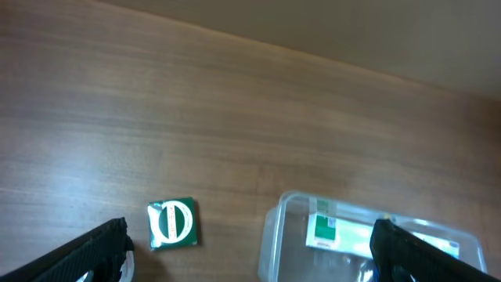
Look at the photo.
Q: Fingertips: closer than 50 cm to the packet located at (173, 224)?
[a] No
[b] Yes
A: [b] Yes
